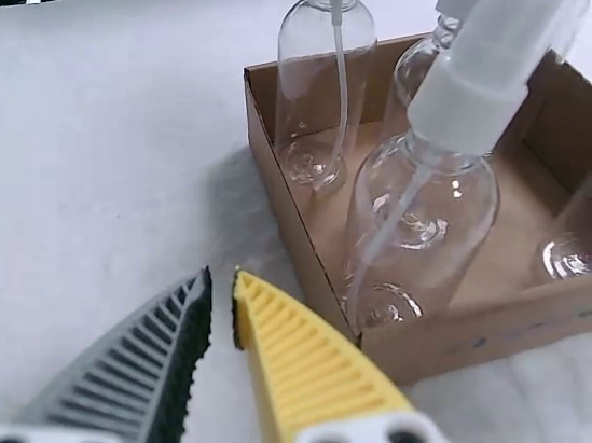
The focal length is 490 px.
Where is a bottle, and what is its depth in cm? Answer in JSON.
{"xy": [327, 39], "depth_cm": 20.7}
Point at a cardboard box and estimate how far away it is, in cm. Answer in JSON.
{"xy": [499, 316], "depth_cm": 17.5}
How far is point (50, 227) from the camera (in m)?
0.269
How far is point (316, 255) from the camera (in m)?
0.190
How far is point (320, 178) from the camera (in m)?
0.281
